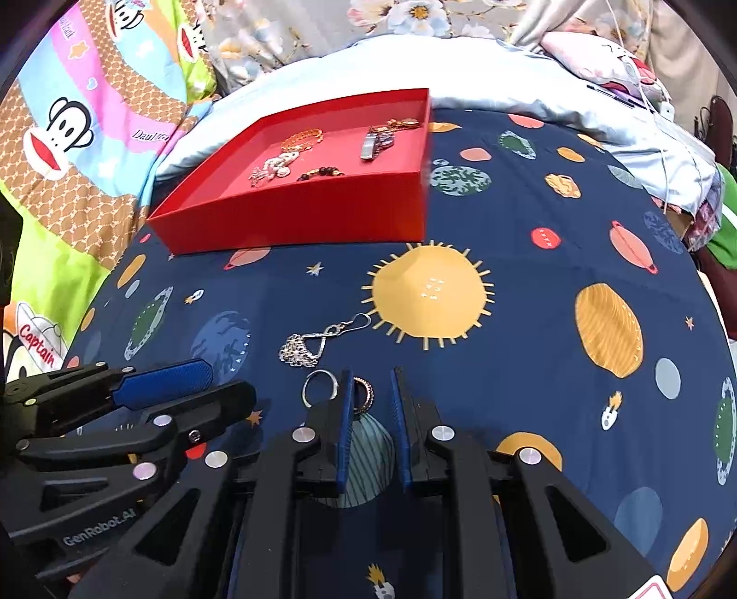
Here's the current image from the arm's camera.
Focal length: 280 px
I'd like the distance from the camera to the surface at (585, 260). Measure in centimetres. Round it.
14 centimetres

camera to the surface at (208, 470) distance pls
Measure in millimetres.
59 millimetres

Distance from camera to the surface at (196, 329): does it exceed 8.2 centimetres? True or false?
True

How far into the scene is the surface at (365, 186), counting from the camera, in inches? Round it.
6 inches

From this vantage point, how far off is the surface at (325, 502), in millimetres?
101 millimetres

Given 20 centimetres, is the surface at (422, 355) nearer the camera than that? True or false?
True

